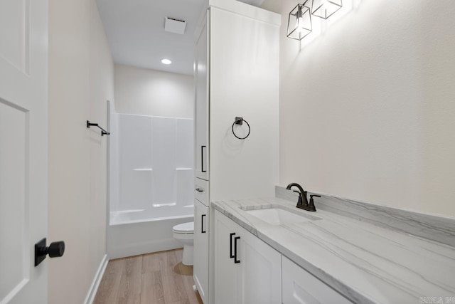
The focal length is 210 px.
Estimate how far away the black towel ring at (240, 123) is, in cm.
157.6
